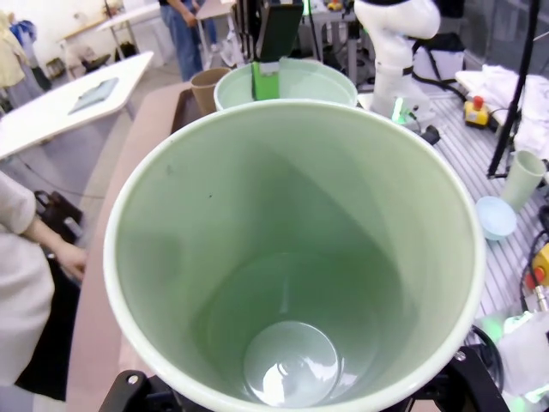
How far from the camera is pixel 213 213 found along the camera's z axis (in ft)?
0.388

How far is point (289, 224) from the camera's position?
0.138 meters

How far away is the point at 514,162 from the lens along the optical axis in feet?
1.793

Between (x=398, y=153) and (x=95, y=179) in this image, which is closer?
(x=398, y=153)

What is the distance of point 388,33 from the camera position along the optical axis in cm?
71.4

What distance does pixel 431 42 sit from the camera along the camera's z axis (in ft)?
5.967

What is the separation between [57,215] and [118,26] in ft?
8.431

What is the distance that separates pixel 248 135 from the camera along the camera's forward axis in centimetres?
10.9

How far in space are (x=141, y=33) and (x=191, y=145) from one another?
12.526 feet

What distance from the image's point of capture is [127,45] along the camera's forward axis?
9.898 ft

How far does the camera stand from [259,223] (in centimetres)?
13.5

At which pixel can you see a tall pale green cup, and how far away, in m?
(292,258), 0.150 m

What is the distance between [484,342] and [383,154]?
1.787 ft

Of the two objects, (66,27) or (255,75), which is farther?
(66,27)

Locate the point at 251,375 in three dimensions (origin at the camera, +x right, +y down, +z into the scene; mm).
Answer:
(-12, 89, 152)

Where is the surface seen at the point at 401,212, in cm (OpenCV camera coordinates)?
(4.4, 0.1, 10.2)

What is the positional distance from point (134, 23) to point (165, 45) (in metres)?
0.476

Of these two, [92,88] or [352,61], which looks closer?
[92,88]
